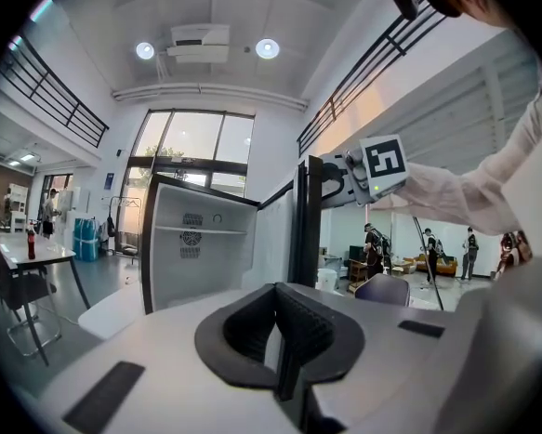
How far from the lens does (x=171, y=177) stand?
347mm

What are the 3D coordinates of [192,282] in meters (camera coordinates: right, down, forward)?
(-0.369, 0.311, 0.579)

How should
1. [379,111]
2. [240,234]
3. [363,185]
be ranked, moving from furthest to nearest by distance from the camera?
[379,111] → [240,234] → [363,185]

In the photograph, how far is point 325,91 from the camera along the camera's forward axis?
2.484 m

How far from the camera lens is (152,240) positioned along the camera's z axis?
307mm

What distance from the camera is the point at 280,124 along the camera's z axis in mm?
3731

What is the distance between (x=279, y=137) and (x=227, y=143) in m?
1.505

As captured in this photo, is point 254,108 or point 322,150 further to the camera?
point 254,108

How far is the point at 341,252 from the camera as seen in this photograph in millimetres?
3997

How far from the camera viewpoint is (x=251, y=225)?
622mm

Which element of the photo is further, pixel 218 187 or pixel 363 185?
pixel 218 187

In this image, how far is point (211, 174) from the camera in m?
3.529

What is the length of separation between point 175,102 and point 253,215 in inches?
205.43

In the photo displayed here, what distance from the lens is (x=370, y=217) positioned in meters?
4.328

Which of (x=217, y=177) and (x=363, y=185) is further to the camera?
(x=217, y=177)

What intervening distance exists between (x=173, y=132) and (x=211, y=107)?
1400 millimetres

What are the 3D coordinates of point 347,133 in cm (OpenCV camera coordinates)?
(106.1, -117.6, 163.5)

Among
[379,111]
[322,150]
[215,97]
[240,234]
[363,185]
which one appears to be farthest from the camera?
[215,97]

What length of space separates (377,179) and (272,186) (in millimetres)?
3490

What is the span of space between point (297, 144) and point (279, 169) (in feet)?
3.320

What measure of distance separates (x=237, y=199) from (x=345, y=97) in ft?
9.030

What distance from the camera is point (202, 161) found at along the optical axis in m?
3.441

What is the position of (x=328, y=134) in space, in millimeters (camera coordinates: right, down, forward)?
(986, -1431, 2096)
